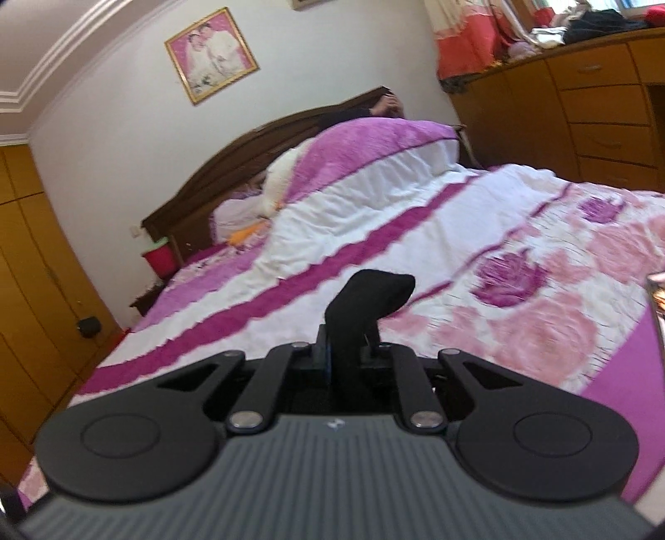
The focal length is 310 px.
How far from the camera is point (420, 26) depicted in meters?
1.901

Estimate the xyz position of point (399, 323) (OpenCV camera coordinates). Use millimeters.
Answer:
(84, 92, 408)

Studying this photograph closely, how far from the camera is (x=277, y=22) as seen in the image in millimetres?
1814

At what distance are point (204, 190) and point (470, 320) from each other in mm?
2199

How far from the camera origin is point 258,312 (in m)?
0.671

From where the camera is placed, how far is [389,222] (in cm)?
80.5

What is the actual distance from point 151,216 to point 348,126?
189.3cm

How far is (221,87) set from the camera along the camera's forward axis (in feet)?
6.391

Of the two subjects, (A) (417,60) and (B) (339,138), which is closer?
(B) (339,138)

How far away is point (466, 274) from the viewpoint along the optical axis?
42.9 cm

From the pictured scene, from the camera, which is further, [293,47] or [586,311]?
[293,47]

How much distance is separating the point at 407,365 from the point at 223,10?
2710 mm

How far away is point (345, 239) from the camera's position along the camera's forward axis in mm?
852

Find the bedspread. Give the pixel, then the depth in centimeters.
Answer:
(477, 249), 46.1 centimeters

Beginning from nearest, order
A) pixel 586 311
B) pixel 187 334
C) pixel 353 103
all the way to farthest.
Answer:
pixel 586 311, pixel 187 334, pixel 353 103

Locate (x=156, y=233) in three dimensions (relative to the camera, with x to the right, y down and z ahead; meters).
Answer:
(-1.465, -0.183, 2.193)

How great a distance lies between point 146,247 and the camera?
7.425ft

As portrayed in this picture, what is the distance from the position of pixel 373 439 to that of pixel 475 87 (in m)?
2.196
